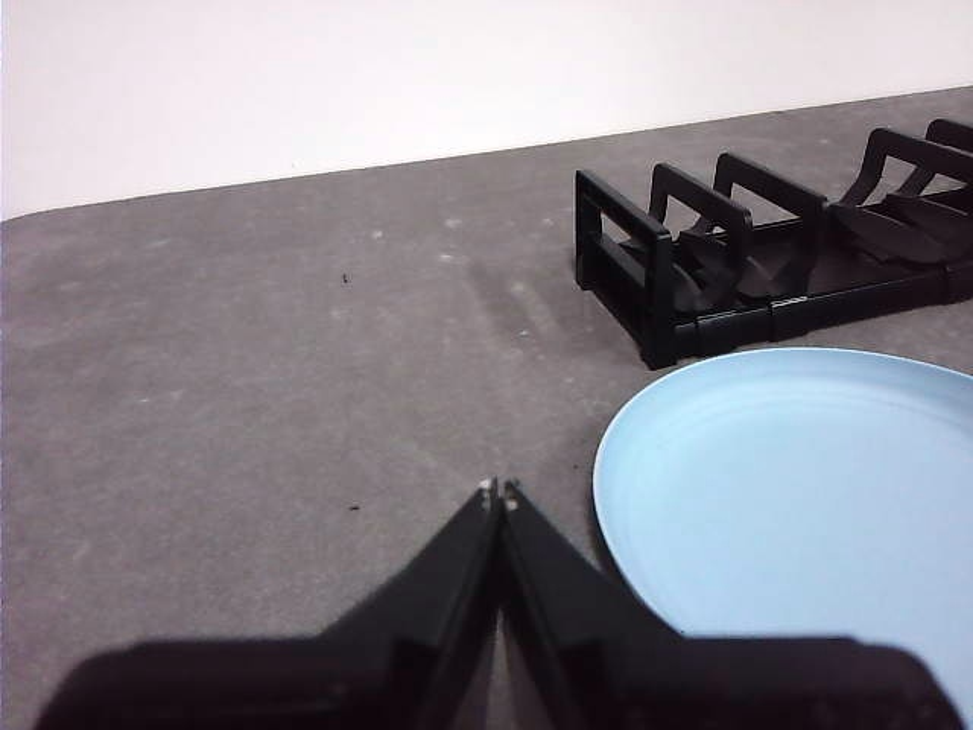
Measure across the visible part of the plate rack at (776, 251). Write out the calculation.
Physical span ~ 9.7 cm
Opposite edges: (769, 170), (792, 337)
Span in the image = sqrt((792 - 769)**2 + (337 - 170)**2) = 169 px
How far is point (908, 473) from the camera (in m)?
0.294
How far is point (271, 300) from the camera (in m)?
0.489
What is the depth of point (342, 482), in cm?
31.9
